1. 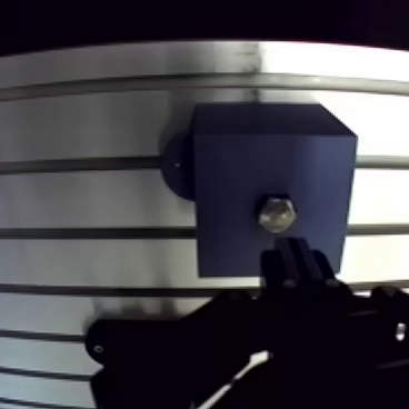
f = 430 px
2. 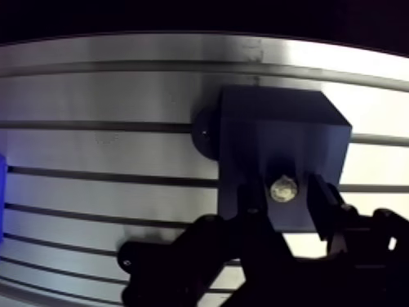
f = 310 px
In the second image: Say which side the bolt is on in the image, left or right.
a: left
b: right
b: right
